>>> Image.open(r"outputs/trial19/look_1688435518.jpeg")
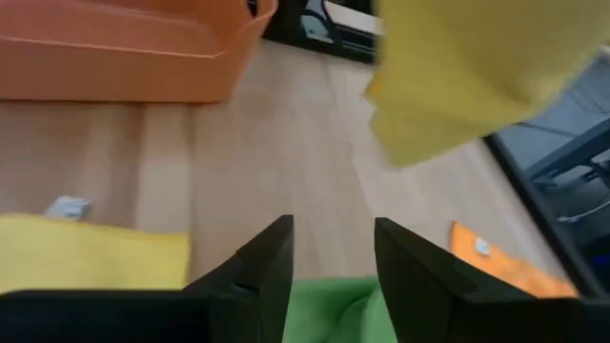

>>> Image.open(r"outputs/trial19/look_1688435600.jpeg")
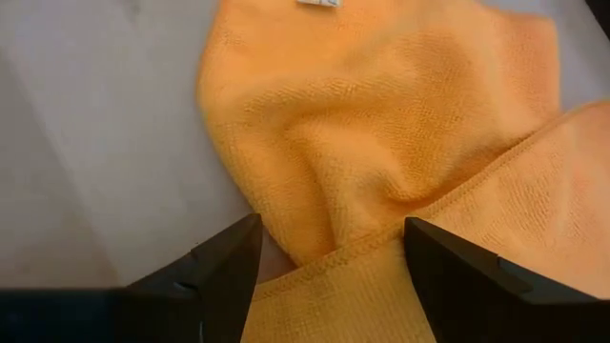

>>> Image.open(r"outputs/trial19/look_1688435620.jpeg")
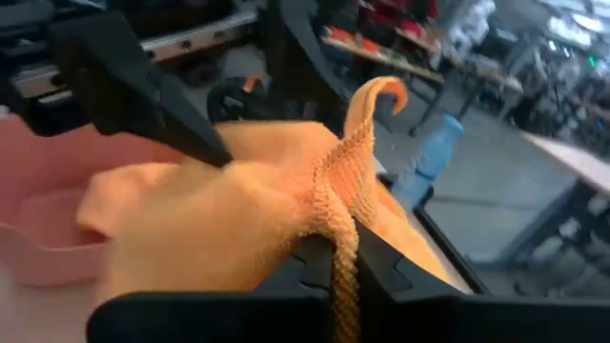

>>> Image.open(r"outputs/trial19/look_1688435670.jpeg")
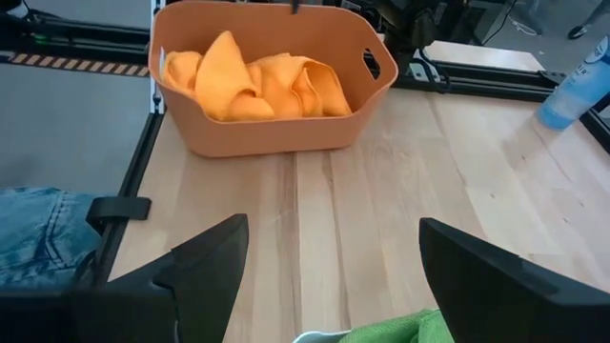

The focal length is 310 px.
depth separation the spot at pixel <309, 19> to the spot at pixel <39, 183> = 795 millimeters
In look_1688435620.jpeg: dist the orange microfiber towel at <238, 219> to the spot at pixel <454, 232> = 2480 millimeters
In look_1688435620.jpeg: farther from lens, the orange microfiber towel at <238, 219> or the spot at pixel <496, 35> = the spot at pixel <496, 35>
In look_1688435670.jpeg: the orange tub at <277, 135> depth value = 364 millimeters
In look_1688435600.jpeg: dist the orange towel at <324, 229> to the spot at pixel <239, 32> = 91 millimeters
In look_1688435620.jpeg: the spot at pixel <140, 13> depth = 142 millimeters
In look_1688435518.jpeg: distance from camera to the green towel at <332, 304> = 212 millimeters
